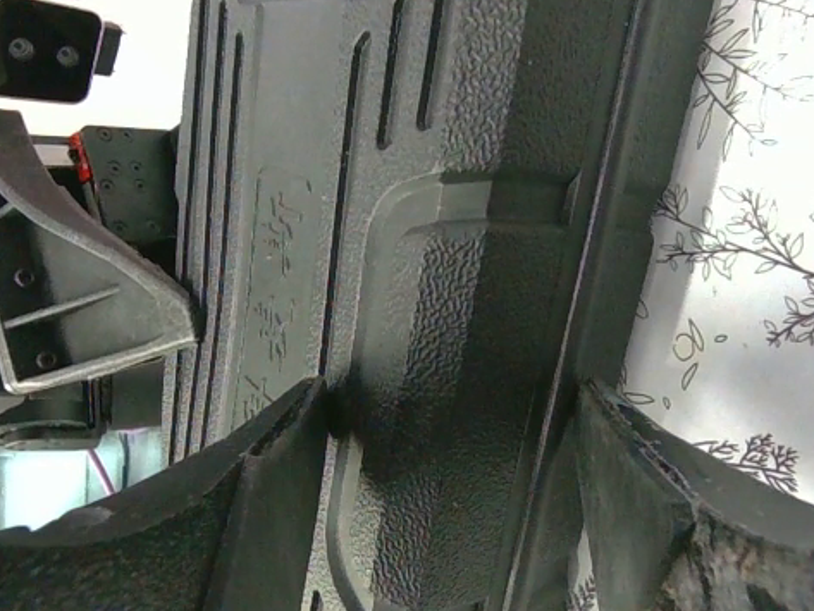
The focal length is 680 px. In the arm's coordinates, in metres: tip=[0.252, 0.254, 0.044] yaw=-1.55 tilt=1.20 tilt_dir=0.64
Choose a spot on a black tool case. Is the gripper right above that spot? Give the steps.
Black tool case: at (441, 78)
Spot straight below the gripper: (453, 393)
Error right in the picture ≈ 0.027 m
Error up in the picture ≈ 0.058 m
Picture right, in the arm's axes = (cos(yaw), sin(yaw)) = (cos(-1.55), sin(-1.55)) = (0.021, -1.000)
Picture up, in the arm's axes = (-sin(yaw), cos(yaw)) = (1.000, 0.021)
Move = error right × picture right + error up × picture up = 0.027 × (0.021, -1.000) + 0.058 × (1.000, 0.021) = (0.059, -0.026) m
Target = tip + move = (0.252, 0.254) + (0.059, -0.026) = (0.311, 0.228) m
Length of the move = √(0.059² + (-0.026)²) = 0.064 m
Lined up (within 0.02 m)? 0.064 ≥ 0.02, so no
